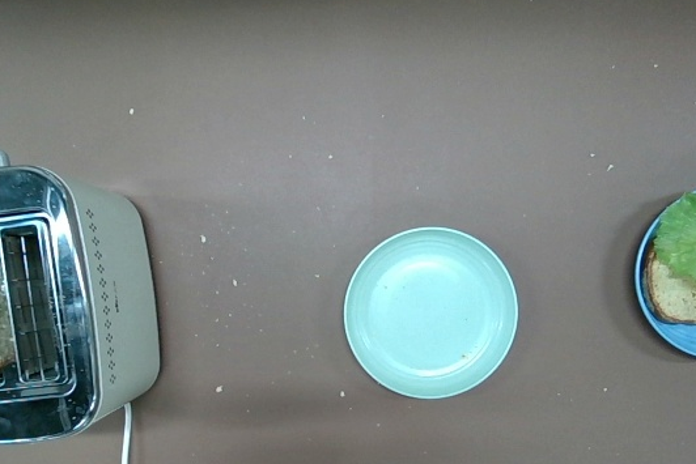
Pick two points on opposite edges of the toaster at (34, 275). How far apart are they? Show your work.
True size ~ 24.2 cm
Edges: (19, 167), (57, 437)
Size in pixels = sqrt((57 - 19)**2 + (437 - 167)**2) = 273 px
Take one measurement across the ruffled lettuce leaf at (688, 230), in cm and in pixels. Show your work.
True size ~ 9.2 cm
Edges: (688, 194), (688, 276)
Size in pixels = 276 - 194 = 82 px
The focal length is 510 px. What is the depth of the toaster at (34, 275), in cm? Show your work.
Distance = focal length * true size / size in pixels = 510 * 24.2 / 273 = 45.2 cm
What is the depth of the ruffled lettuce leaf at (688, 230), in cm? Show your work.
Distance = focal length * true size / size in pixels = 510 * 9.2 / 82 = 57.2 cm
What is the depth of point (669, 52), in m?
0.571
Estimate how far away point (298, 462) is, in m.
0.625
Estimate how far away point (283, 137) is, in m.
0.602
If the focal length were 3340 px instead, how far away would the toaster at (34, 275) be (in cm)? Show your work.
Distance = focal length * true size / size in pixels = 3340 * 24.2 / 273 = 296.1 cm
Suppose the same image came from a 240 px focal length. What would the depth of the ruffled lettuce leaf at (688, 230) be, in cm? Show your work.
Distance = focal length * true size / size in pixels = 240 * 9.2 / 82 = 26.9 cm
